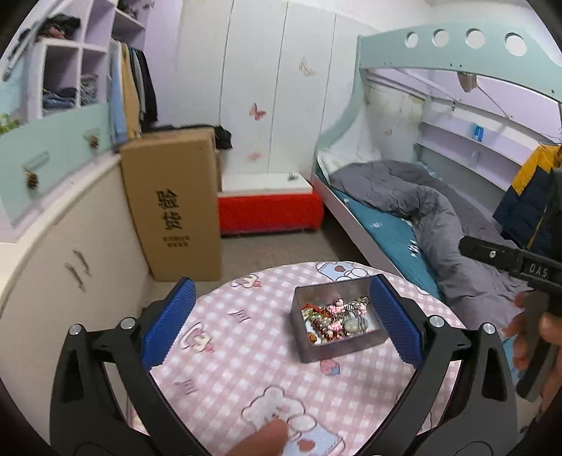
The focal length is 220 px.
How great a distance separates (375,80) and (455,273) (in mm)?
1594

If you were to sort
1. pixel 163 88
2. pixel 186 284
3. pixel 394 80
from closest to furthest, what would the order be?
pixel 186 284 → pixel 163 88 → pixel 394 80

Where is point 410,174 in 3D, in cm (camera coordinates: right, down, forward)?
(97.7, -32.2, 143.3)

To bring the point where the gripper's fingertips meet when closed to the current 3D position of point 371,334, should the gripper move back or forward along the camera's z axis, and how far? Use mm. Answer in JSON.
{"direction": "forward", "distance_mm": 100}

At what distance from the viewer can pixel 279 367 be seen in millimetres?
241

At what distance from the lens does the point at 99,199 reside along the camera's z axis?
625 millimetres

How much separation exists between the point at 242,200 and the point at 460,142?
6.187 feet

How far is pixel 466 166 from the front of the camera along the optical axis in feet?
4.167

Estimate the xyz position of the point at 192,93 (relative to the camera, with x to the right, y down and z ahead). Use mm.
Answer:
(-633, -862, 1247)

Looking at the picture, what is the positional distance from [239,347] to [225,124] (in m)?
1.498

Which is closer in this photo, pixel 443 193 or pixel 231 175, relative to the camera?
pixel 443 193

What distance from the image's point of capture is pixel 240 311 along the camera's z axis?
0.316 m

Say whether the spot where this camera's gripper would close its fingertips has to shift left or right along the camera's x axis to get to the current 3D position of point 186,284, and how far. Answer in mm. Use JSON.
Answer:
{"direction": "left", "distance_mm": 50}

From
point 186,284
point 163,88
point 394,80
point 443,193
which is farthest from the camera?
point 394,80

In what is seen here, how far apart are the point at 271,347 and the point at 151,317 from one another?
0.246 m

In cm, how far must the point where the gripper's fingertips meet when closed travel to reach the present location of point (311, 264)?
30.3

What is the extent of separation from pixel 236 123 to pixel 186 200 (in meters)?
0.802

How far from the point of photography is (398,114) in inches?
65.62

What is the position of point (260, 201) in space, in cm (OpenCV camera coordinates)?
(-14.5, -10.0, 142.9)

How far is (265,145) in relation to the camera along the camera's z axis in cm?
160.3

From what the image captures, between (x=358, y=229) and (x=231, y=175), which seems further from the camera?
(x=231, y=175)

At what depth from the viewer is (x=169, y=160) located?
2.681ft

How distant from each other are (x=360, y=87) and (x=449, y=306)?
1.651 meters

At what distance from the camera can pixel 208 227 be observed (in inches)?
41.67

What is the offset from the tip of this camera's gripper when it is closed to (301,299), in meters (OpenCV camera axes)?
(0.028, 0.088, 0.172)

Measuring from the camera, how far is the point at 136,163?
0.778 meters
